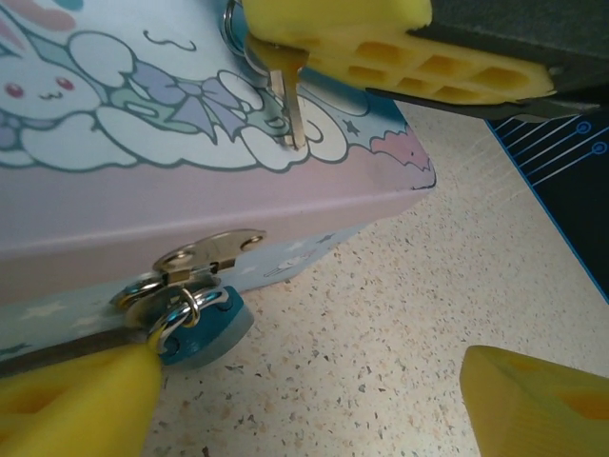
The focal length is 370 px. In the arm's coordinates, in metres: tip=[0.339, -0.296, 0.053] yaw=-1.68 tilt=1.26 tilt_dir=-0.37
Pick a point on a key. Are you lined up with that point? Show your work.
Key: pixel (276, 61)
Where the gripper would land, going straight down: (229, 400)
Error right in the picture ≈ -0.041 m (measured parallel to the ground, though from here the point appears right of the landing spot)
Error up in the picture ≈ 0.043 m
Picture right, in the arm's axes = (cos(yaw), sin(yaw)) = (cos(-1.68), sin(-1.68)) = (-0.109, -0.994)
Picture up, in the arm's axes = (-sin(yaw), cos(yaw)) = (0.994, -0.109)
Move = error right · picture right + error up · picture up = -0.041 · (-0.109, -0.994) + 0.043 · (0.994, -0.109) = (0.047, 0.036) m
Goal = tip + move = (0.339, -0.296) + (0.047, 0.036) = (0.386, -0.260) m
Length of the move = √(0.047² + 0.036²) = 0.059 m
Lined up (within 0.02 m)? 0.059 ≥ 0.02, so no
